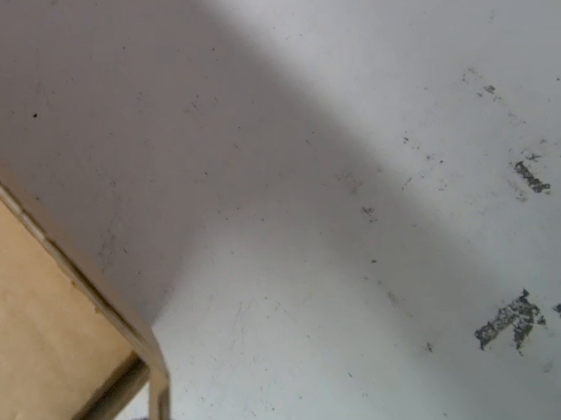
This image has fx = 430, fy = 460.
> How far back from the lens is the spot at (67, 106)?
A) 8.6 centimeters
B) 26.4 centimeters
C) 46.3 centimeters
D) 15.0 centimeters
B
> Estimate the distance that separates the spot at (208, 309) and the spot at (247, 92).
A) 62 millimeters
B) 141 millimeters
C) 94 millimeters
B
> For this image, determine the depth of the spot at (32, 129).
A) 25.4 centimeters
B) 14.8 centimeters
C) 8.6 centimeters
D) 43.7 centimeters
A
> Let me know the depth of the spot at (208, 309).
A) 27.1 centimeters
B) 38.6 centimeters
A
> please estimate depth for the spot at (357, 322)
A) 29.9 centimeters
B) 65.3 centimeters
A
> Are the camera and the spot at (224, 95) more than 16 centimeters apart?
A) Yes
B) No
A
